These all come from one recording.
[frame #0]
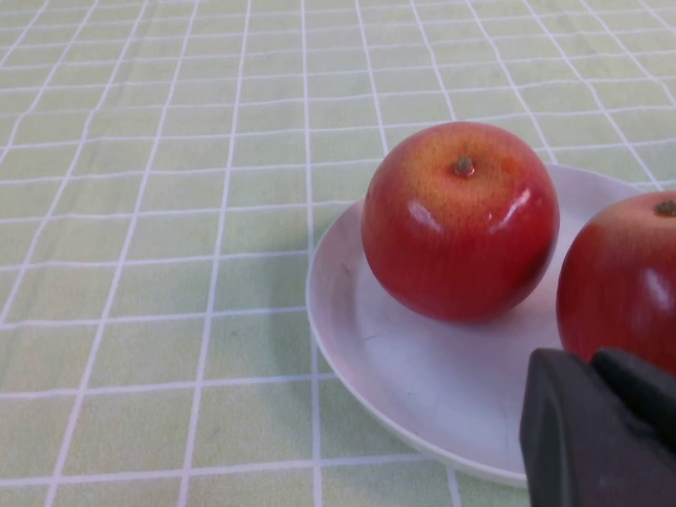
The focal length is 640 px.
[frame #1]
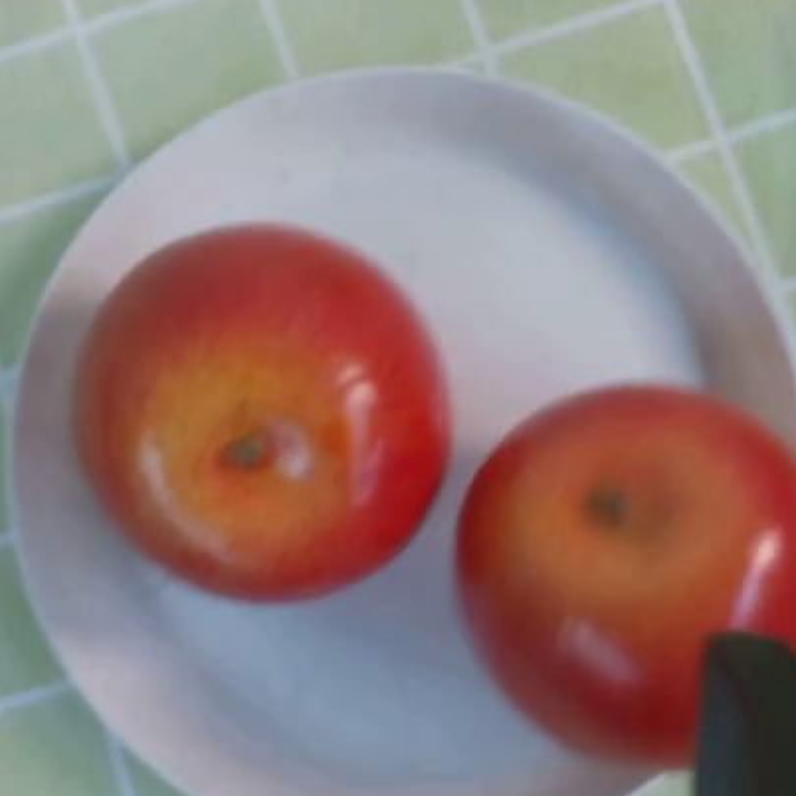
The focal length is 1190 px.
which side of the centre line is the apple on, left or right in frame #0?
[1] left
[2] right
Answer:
2
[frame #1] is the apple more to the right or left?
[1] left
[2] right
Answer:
1
